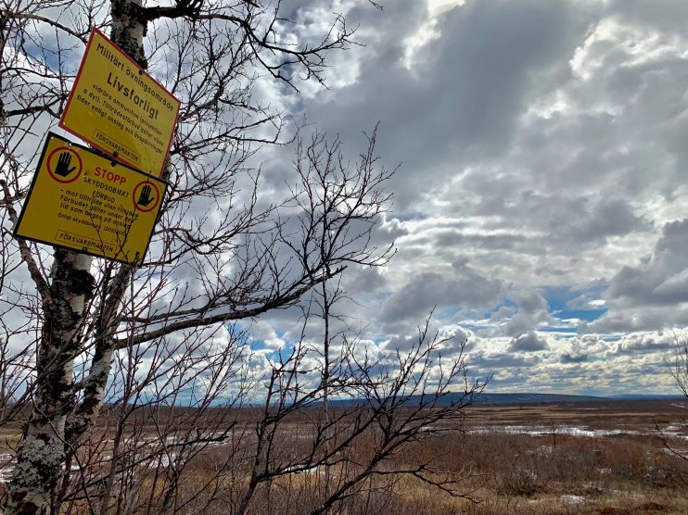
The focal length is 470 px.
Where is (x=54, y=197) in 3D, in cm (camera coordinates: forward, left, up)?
(172, 108, 22)

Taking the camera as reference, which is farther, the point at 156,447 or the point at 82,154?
the point at 156,447

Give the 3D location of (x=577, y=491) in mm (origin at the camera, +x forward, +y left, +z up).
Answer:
(14741, -7366, -7405)

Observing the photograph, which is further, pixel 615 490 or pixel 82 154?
pixel 615 490

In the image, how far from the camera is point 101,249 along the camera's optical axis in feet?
6.12

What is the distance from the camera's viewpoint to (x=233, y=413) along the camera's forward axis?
308 cm

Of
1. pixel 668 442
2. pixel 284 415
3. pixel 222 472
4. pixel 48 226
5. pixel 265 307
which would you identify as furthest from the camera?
pixel 668 442

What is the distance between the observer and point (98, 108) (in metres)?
1.90

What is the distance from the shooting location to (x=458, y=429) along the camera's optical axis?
2.41 m

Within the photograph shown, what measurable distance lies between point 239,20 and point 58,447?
2.98m

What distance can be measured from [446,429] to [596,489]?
15.9 m

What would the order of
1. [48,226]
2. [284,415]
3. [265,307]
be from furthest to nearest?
[265,307] > [284,415] > [48,226]

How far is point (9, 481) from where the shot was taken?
2.23 metres

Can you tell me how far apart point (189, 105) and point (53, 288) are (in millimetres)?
2119

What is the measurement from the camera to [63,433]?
221 cm

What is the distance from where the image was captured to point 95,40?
185cm

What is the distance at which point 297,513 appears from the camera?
446cm

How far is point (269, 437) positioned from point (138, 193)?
4.21 ft

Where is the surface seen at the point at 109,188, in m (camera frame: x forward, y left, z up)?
(1.91, 0.97, 0.28)

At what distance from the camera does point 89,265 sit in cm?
240

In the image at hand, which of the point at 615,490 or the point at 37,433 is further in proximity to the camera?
the point at 615,490

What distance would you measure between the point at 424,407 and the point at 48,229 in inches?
73.3

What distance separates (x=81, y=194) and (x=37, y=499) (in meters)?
1.41
